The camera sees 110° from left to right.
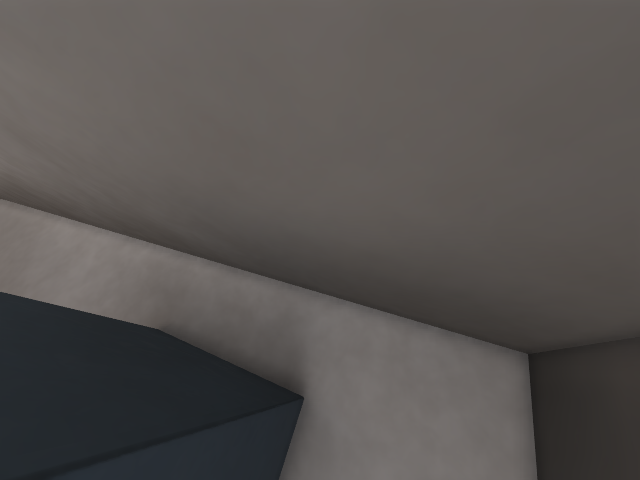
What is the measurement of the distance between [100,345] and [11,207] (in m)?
1.665

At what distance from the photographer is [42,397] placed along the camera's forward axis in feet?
0.511

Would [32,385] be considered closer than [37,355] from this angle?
Yes

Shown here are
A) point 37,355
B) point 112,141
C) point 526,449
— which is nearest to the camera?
point 37,355

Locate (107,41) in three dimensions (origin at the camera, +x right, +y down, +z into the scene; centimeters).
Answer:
(-18.0, -16.8, 19.0)

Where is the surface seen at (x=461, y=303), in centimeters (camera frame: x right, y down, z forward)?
(24.8, 11.1, 39.5)

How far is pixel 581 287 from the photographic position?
0.253m

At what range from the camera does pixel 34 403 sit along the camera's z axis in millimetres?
147

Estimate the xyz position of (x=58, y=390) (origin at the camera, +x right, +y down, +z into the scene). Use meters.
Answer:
(-0.199, 0.115, 0.171)

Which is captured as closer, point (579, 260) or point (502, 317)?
point (579, 260)

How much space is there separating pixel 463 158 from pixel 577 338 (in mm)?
418

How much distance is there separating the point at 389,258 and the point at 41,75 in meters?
0.484

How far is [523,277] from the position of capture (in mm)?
273

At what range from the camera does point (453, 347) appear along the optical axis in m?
0.534

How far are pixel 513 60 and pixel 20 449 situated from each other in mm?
317

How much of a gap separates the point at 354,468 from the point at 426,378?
0.769 ft

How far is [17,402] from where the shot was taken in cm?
14.1

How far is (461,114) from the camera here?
0.148 m

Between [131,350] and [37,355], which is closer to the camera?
[37,355]

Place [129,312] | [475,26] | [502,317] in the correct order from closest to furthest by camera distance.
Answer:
[475,26] → [502,317] → [129,312]

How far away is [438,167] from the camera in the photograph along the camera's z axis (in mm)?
186

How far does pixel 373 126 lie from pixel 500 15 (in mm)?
83

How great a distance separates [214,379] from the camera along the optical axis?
0.375 metres
